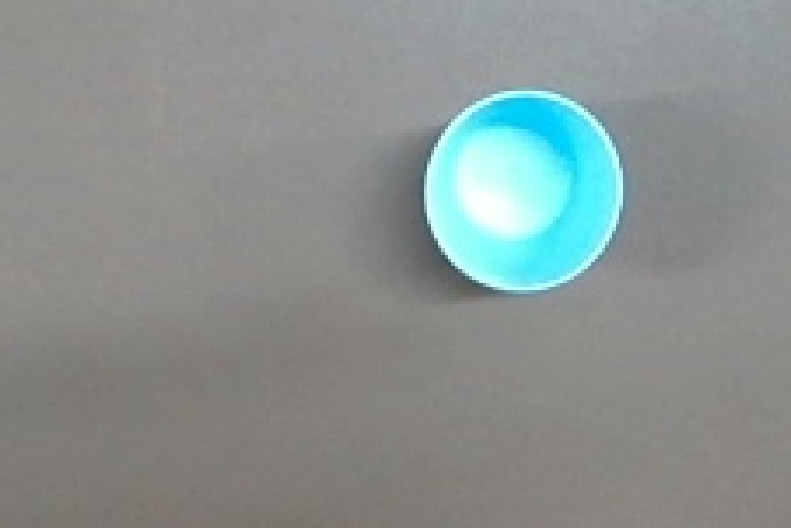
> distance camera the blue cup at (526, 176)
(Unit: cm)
About 58.6 cm.
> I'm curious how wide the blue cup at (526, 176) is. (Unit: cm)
About 8.1 cm.
